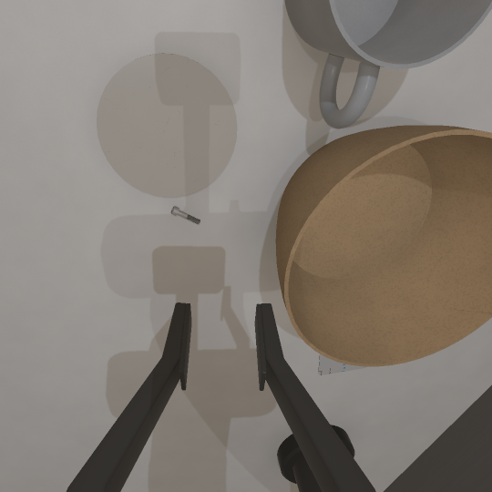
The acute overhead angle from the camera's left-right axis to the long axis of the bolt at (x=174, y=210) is 32 deg.
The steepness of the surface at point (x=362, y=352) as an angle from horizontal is 85 deg.
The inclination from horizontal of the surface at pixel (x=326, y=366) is 0 deg.
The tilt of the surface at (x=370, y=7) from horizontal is 0 deg.
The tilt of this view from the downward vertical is 31 deg.
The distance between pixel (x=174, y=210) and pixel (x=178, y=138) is 5.1 centimeters.
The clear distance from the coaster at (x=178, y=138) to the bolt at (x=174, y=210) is 0.8 centimeters.
